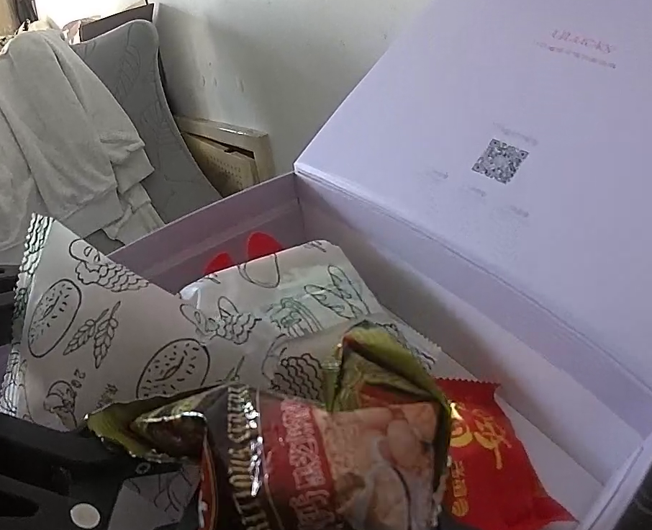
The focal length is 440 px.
Can you tell if the crumpled green-and-brown snack packet near <320, 477> is more than 20cm away from the camera?
Nope.

How far off is point <158, 140> from whoever took this picture?
78.7cm.

If I'm looking through this camera, how far away is point <596, 249>?
13.7cm.

Along the viewing direction, how far away is point <224, 102>?
82.2cm.

Let me know the depth of point <354, 198>.
21.5cm.

What's farther from the viewpoint: point <489, 402> or point <632, 407>?
Point <489, 402>.

What distance separates point <201, 374> from the camera?
13.5cm.

